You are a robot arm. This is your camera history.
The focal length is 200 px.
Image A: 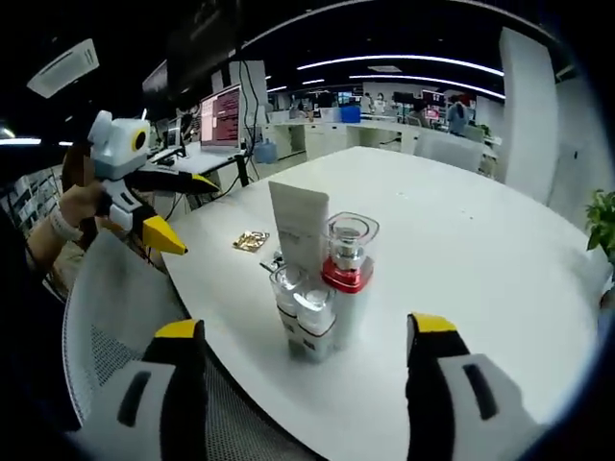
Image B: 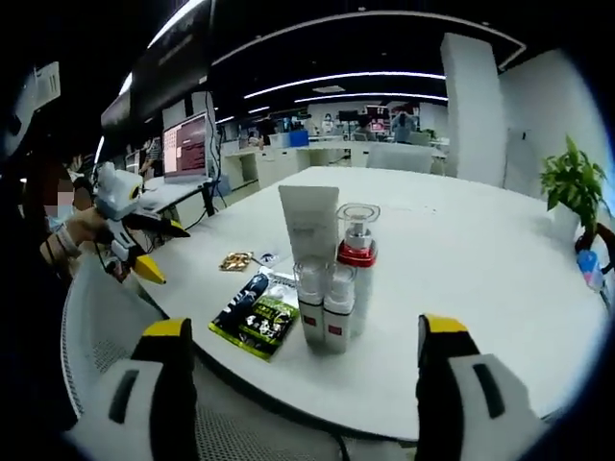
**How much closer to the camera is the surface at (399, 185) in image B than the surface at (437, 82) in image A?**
241.9 cm

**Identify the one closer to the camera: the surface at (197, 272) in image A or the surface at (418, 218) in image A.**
the surface at (197, 272) in image A

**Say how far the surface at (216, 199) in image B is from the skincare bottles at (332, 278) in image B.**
359.3 cm

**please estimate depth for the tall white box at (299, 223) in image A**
16.3 cm

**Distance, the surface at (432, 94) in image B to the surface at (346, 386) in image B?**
588.5 cm

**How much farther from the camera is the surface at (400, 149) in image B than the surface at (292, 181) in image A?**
45.6 cm

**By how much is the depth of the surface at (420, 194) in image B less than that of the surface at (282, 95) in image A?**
425.7 cm

